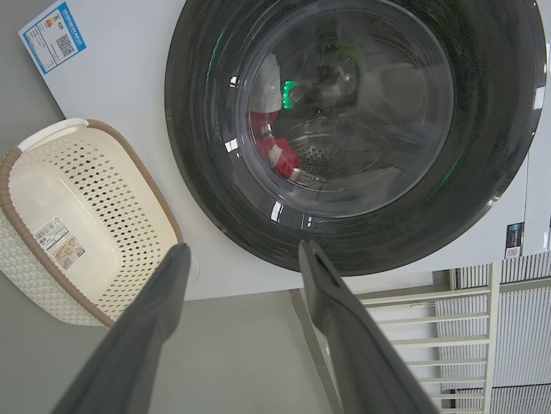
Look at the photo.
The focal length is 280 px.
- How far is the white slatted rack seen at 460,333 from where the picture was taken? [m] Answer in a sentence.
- As far as I can tell, the white slatted rack seen at 460,333 is 1.690 metres from the camera.
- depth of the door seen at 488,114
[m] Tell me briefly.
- The door seen at 488,114 sits 0.334 metres from the camera.
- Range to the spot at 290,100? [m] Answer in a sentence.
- The z-distance from the camera to the spot at 290,100 is 0.467 metres.
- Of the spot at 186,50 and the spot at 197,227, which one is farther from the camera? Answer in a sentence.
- Of the spot at 197,227 and the spot at 186,50, the one with the larger depth is the spot at 197,227.
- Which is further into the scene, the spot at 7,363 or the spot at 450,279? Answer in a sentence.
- Of the spot at 7,363 and the spot at 450,279, the more remote from the camera is the spot at 450,279.
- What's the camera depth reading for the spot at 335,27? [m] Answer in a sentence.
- Seen from the camera, the spot at 335,27 lies at a depth of 0.371 metres.
